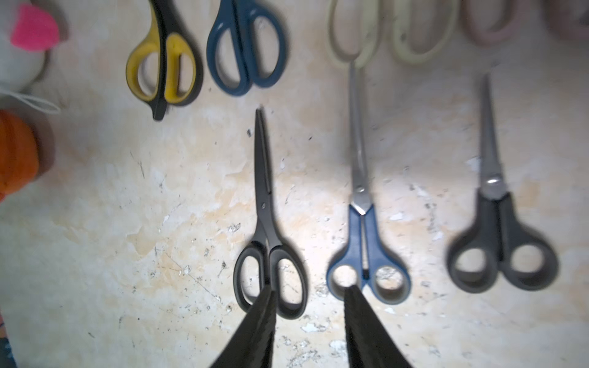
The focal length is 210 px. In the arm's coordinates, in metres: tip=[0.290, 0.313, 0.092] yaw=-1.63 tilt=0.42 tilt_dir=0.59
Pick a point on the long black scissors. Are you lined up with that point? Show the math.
Long black scissors: pixel (262, 191)
Spot straight below the gripper: (325, 231)
Gap right in the image ≈ -0.055 m
Gap up in the image ≈ 0.031 m
Image right, in the arm's axes = (cos(yaw), sin(yaw)) = (cos(-1.63), sin(-1.63)) = (-0.059, -0.998)
Image up, in the arm's axes = (-sin(yaw), cos(yaw)) = (0.998, -0.059)
Move = gap right × image right + gap up × image up = -0.055 × (-0.059, -0.998) + 0.031 × (0.998, -0.059) = (0.034, 0.053) m
Target = tip + move = (0.290, 0.313) + (0.034, 0.053) = (0.324, 0.366) m
Length of the move = √(0.034² + 0.053²) = 0.063 m
Lined up (within 0.02 m)? 0.063 ≥ 0.02, so no
